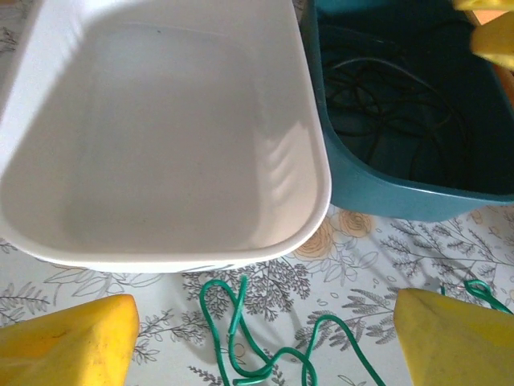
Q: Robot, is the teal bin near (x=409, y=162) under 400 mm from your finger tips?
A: yep
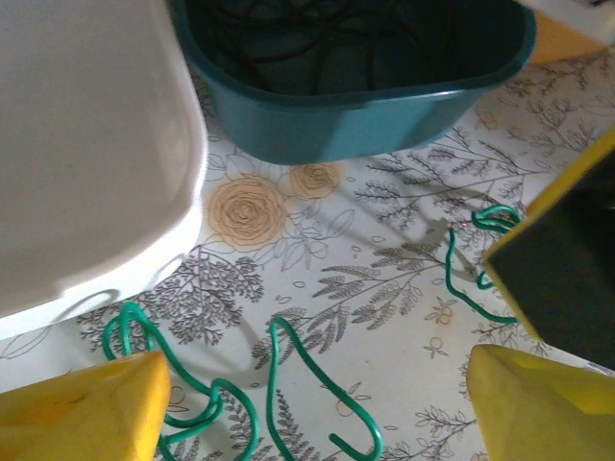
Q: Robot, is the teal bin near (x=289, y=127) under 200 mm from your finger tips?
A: yep
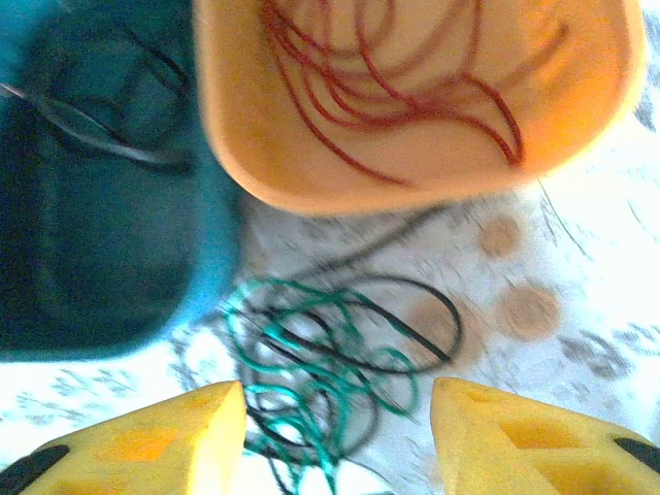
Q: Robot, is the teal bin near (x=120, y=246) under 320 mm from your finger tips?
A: yep
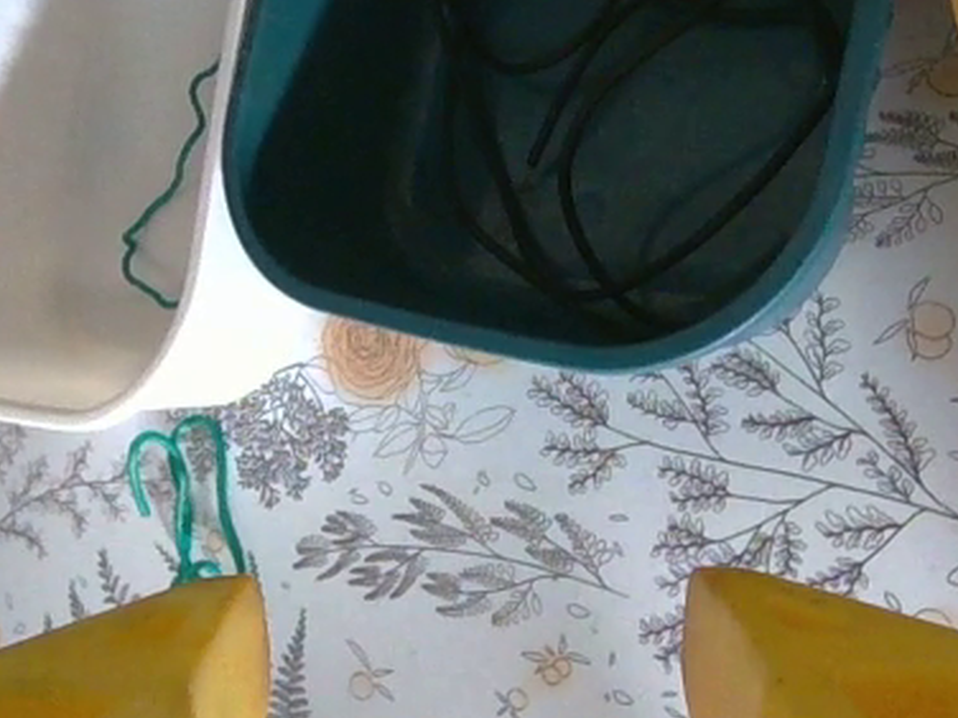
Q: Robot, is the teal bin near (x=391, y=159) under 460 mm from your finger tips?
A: yep
